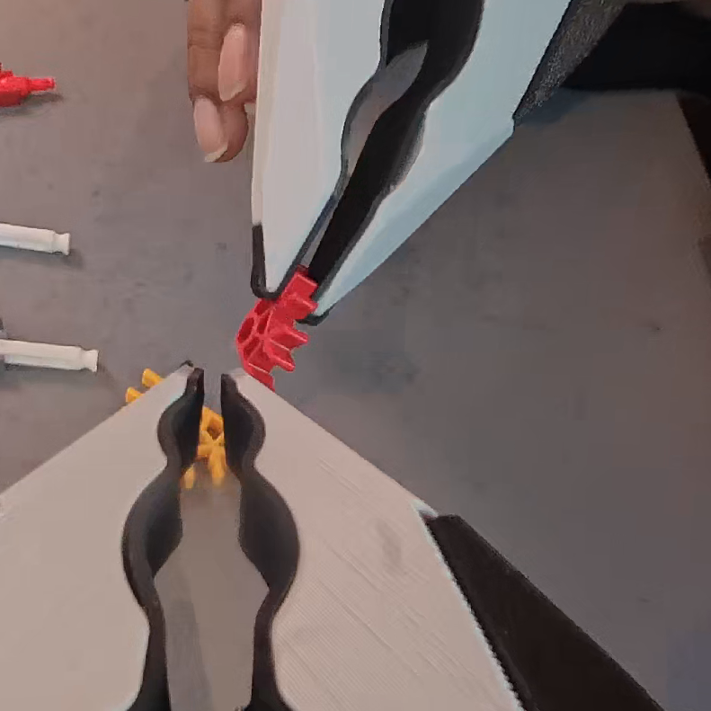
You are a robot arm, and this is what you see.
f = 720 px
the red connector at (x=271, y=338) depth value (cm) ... 16.2
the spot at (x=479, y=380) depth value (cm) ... 24.1
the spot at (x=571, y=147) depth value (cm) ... 33.4
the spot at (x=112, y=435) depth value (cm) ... 10.6
